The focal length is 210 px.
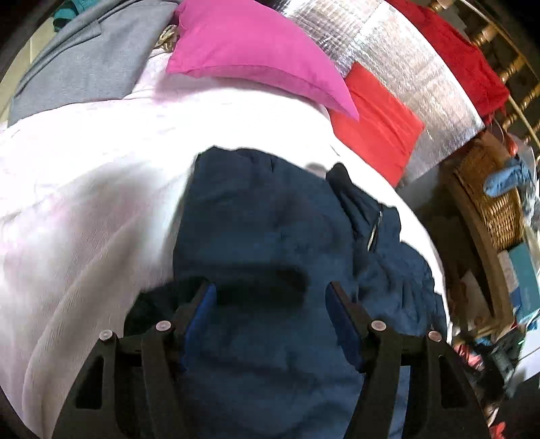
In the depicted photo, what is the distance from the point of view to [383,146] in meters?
0.60

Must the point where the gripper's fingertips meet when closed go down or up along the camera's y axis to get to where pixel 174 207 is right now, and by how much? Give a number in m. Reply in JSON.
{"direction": "up", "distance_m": 0.060}

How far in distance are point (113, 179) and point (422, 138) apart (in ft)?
3.41

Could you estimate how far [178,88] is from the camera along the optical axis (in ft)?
0.91

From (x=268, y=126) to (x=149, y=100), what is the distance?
229mm

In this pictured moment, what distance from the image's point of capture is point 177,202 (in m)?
0.21

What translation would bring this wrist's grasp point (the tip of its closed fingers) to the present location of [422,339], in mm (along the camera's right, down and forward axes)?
(64, 11, -70)

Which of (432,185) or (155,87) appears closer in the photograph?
(155,87)

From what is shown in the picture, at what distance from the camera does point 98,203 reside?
0.15 metres

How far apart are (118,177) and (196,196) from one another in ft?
0.35

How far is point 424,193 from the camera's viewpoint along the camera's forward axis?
0.87 m

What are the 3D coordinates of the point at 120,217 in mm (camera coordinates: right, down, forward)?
(-145, -14, 163)

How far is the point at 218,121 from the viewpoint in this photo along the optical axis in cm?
31.6

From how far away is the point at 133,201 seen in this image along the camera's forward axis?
0.585ft

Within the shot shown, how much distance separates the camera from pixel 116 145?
19.8 cm

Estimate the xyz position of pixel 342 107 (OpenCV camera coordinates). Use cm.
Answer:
(15.4, -26.5, 36.5)

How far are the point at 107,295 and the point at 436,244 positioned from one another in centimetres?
125.9

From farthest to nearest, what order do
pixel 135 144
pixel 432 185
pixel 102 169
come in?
pixel 432 185 → pixel 135 144 → pixel 102 169

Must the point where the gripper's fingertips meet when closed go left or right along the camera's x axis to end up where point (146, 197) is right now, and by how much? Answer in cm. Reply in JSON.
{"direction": "left", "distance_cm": 12.9}

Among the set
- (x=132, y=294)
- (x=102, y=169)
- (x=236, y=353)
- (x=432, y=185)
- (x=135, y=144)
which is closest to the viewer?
(x=236, y=353)

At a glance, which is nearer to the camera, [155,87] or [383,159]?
[155,87]

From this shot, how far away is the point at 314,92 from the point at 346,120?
31.2 cm

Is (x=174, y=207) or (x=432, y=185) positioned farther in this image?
(x=432, y=185)

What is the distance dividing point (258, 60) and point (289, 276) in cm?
29.0

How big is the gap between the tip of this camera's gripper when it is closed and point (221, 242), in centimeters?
4.9

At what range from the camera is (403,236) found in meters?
0.49

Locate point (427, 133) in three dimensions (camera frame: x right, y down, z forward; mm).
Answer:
(691, -429, 636)
